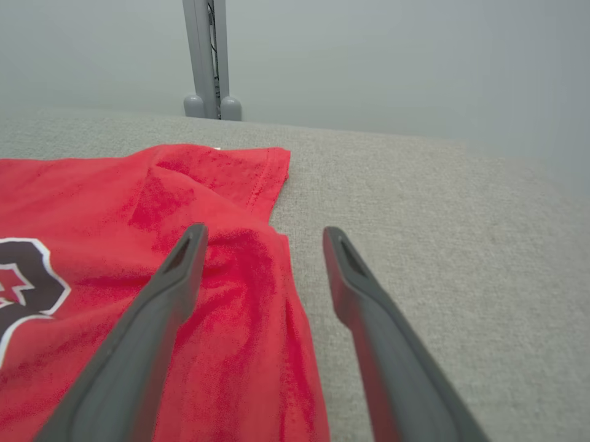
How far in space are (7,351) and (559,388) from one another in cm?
23.5

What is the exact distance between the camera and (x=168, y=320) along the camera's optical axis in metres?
0.07

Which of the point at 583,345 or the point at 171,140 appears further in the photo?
the point at 171,140

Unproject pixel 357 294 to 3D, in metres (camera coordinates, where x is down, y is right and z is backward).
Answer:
(0.019, 0.016, -0.081)

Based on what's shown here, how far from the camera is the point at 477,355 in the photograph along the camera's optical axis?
0.15m

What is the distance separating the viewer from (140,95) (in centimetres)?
54.0

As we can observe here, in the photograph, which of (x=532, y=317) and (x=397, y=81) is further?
(x=397, y=81)

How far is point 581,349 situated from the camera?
0.533 feet

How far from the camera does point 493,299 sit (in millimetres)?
177

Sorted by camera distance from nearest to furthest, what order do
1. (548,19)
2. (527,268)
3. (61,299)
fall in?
(61,299)
(527,268)
(548,19)

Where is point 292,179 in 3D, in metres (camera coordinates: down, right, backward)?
(-0.031, -0.002, -0.227)

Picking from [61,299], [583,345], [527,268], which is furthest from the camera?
[527,268]

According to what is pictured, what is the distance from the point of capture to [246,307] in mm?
125

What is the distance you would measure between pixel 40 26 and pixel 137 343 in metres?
0.65

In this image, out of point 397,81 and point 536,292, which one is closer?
point 536,292

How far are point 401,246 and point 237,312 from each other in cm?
11.6

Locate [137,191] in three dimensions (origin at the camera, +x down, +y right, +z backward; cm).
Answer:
(-1.7, -9.0, -16.4)

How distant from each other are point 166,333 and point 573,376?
194 millimetres

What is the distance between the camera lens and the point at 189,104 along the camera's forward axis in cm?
54.2

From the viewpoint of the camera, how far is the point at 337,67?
0.50 meters

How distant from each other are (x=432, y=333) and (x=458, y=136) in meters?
0.53

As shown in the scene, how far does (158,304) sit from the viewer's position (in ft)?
0.23

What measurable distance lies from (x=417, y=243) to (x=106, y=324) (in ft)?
0.58
